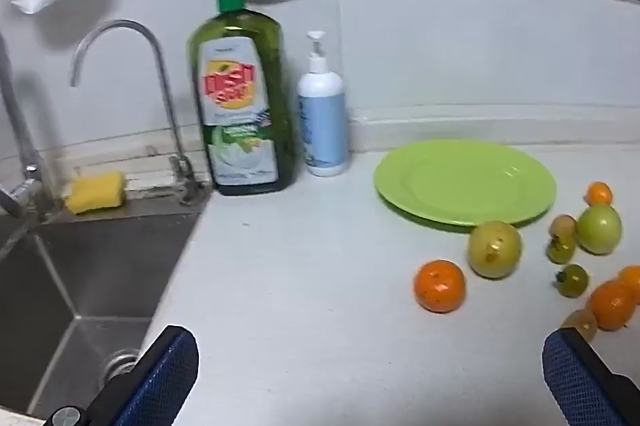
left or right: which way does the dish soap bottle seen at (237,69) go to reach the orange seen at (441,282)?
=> right
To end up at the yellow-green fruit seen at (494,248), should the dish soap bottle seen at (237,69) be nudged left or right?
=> right
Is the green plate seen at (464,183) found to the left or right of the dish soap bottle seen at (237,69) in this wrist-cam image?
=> right
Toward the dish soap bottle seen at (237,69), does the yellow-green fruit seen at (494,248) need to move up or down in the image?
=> up
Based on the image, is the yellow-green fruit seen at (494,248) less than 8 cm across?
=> yes
